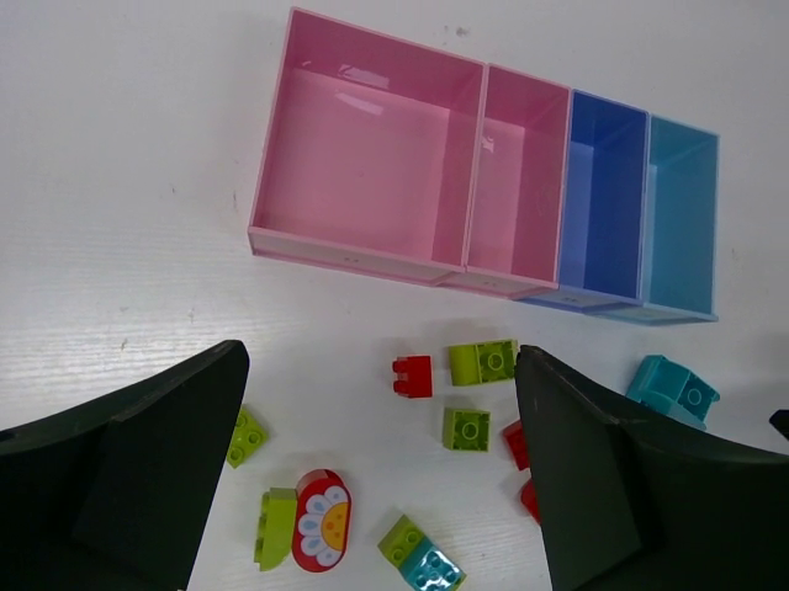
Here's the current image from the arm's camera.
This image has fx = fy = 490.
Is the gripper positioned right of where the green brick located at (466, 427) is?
no
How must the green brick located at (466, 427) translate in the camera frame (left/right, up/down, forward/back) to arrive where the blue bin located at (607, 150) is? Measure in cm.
13.9 centimeters to the right, then 24.2 centimeters up, then 5.5 centimeters forward
